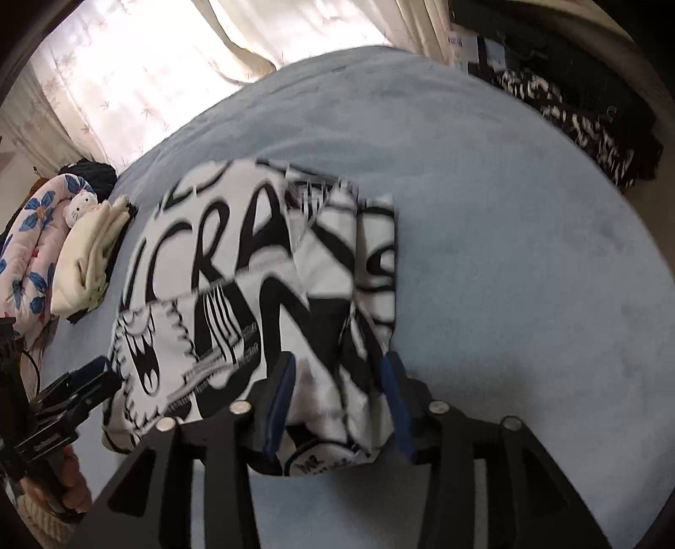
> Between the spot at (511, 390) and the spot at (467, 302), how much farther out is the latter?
4 cm
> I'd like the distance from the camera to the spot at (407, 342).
17 cm
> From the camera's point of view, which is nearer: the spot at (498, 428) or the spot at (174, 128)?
The spot at (498, 428)
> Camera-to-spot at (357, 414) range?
12 cm
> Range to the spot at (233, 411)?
7 cm
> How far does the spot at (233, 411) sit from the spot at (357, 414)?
7 cm
